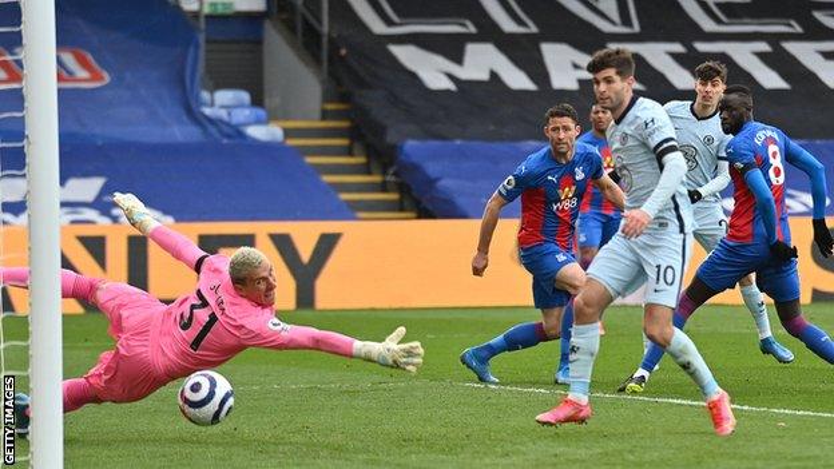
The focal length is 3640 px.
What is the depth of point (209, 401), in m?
18.797
